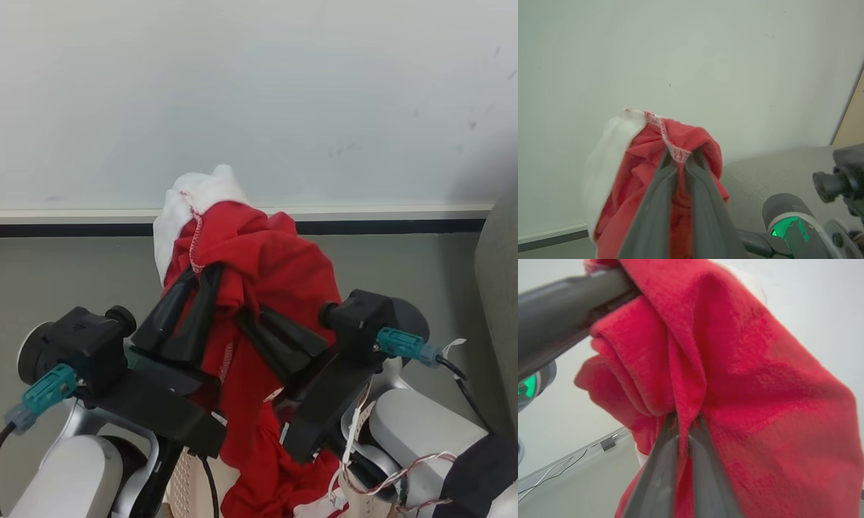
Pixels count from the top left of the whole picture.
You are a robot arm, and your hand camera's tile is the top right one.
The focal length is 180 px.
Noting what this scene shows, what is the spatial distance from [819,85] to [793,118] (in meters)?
0.261

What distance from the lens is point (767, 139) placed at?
0.970 m

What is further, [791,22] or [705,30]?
[791,22]

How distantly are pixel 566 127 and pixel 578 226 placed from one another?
14.65 inches

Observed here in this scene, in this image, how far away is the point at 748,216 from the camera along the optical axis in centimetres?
52.8

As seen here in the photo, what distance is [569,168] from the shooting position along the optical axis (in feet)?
1.675

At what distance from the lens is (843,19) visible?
0.947 m

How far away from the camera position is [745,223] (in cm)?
52.7

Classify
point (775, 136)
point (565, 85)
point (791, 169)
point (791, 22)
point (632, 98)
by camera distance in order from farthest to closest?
point (775, 136) > point (791, 22) > point (791, 169) > point (632, 98) > point (565, 85)

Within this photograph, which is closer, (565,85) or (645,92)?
(565,85)

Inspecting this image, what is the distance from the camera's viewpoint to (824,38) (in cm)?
91.6

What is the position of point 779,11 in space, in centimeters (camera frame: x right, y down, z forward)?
(35.9, -48.0, 72.6)

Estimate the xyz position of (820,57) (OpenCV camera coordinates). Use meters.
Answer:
(0.699, -0.389, 0.959)

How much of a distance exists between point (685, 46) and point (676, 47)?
30mm

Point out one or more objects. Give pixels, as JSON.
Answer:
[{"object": "clothing", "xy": [636, 173]}]

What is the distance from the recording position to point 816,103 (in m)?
1.098

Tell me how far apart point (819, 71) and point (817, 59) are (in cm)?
8.7

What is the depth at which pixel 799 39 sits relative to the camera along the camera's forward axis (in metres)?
0.832
